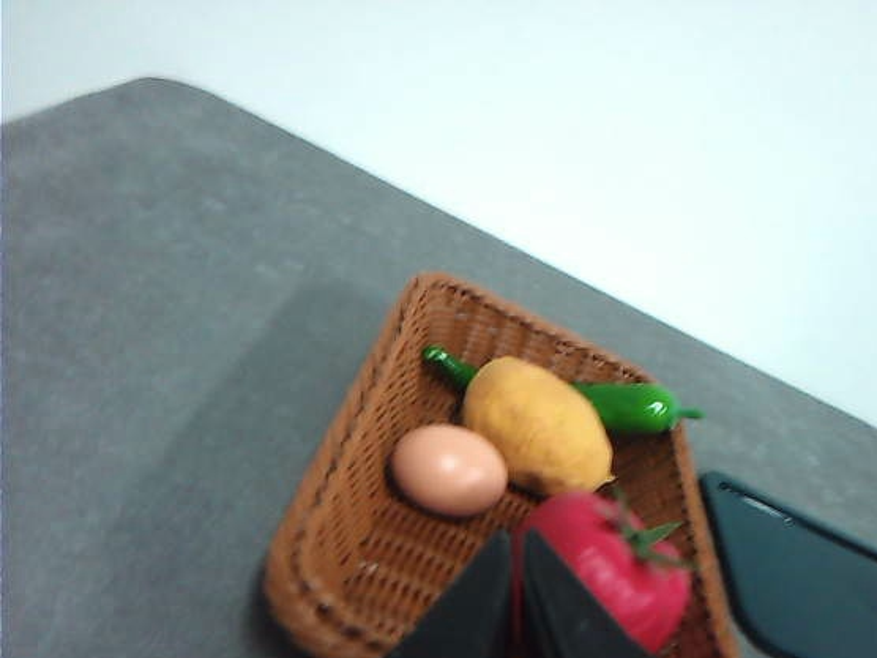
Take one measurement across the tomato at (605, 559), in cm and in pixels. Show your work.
Actual size: about 7.6 cm
Edge pixels: (527, 517), (687, 603)
Size in the image = sqrt((687 - 527)^2 + (603 - 517)^2) = 182 px
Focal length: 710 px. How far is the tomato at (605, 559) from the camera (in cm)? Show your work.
Distance from the camera = focal length * actual size / size in the image = 710 * 7.6 / 182 = 29.6 cm
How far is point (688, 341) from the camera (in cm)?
78.9
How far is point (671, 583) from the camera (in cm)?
29.9
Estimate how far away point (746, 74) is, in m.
0.664
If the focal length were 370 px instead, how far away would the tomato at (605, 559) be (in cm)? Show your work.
Distance from the camera = focal length * actual size / size in the image = 370 * 7.6 / 182 = 15.5 cm
